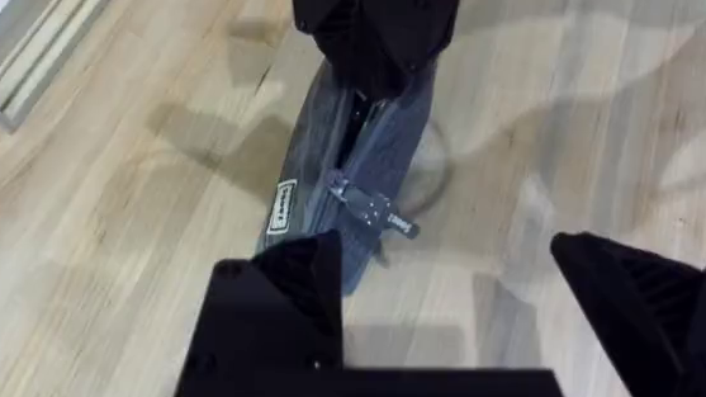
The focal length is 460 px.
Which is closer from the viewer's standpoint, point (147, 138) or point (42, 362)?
point (42, 362)

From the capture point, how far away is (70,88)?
1.247 ft

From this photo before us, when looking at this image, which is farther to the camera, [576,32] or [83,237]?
[576,32]

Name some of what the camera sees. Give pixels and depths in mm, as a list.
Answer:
- bag (365,165): 272 mm

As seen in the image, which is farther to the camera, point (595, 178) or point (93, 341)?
point (595, 178)

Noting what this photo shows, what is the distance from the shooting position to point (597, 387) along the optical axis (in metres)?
0.311

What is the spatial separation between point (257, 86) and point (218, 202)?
10.5cm

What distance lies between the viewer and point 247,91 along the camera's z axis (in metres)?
0.384

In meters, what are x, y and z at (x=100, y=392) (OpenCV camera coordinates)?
(-0.168, 0.129, 0.300)

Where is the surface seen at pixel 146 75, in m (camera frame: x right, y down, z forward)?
(-0.174, -0.103, 0.386)

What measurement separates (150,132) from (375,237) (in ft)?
0.666

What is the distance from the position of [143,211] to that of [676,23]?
18.99 inches

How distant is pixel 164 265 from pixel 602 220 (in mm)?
328

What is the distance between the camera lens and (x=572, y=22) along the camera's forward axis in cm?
41.9

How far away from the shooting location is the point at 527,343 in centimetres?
32.0

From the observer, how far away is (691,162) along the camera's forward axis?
1.223ft

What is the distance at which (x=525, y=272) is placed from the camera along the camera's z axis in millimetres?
337

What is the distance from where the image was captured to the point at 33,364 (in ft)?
1.000
